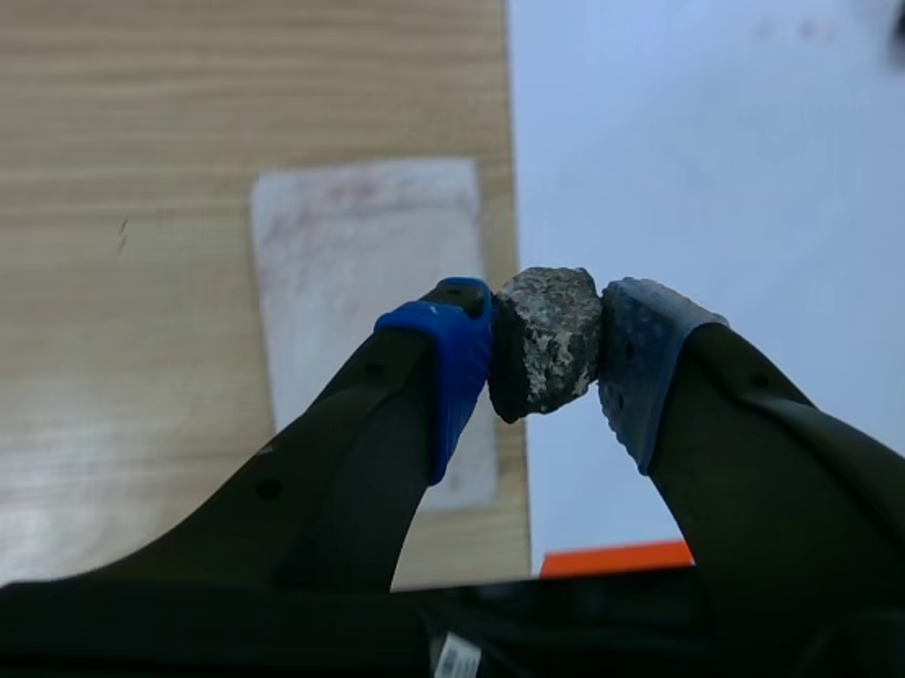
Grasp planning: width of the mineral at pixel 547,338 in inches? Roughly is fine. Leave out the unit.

1

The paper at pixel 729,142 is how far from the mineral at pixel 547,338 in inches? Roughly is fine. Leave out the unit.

4

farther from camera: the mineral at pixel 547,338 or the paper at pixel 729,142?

paper

